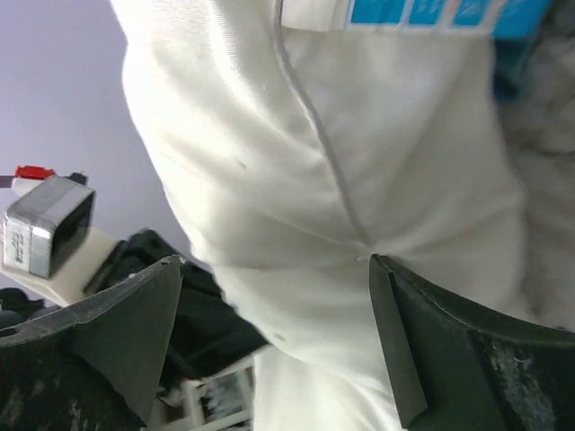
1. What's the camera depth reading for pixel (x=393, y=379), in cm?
11.8 centimetres.
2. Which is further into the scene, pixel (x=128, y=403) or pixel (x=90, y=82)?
Pixel (x=90, y=82).
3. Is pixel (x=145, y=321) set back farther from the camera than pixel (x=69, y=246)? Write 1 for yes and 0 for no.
0
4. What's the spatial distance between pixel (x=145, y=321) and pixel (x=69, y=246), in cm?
11.8 centimetres.
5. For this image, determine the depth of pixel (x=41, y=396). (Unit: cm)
6.5 centimetres.
